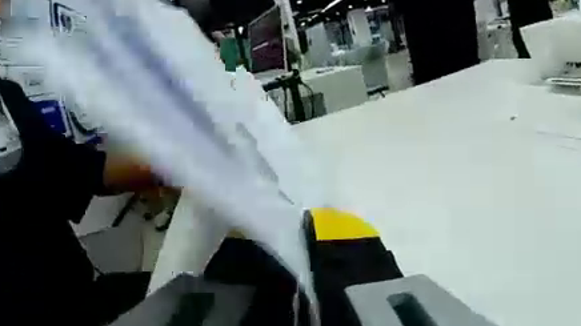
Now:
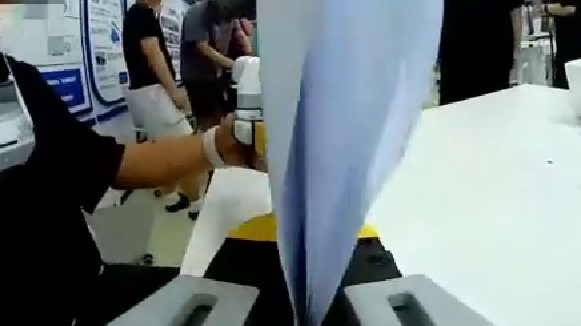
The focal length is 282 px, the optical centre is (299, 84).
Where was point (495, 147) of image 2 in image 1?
[457, 116]
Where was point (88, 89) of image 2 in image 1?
[68, 118]
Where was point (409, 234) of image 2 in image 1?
[370, 198]
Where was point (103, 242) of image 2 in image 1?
[97, 263]
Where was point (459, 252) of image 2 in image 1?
[419, 207]
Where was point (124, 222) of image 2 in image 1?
[116, 242]
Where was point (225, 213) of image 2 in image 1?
[199, 203]
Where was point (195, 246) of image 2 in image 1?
[171, 232]
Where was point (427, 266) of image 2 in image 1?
[387, 223]
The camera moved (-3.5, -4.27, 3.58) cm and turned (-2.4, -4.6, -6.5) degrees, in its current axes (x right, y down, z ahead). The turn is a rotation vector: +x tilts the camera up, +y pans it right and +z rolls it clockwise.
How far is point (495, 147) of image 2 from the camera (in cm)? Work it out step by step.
In image 1: (457, 116)
Lens distortion: too large to triangulate
Estimated depth ≈ 46.2 cm
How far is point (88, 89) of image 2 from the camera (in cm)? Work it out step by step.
In image 1: (68, 118)
Lens distortion: too large to triangulate
Estimated depth ≈ 163.9 cm
